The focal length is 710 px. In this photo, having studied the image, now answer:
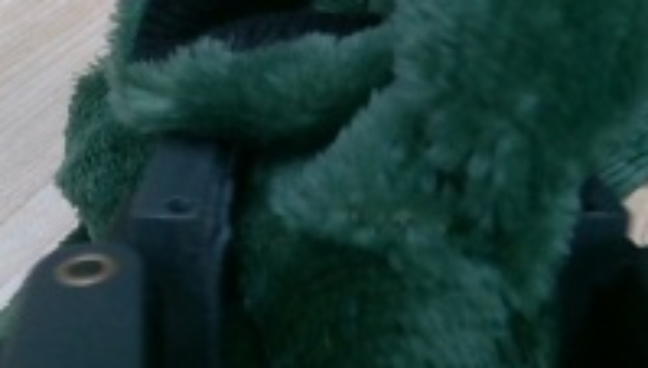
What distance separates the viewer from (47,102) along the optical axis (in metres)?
0.192

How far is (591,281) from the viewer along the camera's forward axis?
79 mm

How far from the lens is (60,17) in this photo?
201 mm

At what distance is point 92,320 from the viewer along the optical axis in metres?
0.066

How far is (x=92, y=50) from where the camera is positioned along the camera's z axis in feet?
0.652

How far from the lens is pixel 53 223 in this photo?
0.181 m

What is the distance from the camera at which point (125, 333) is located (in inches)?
2.52
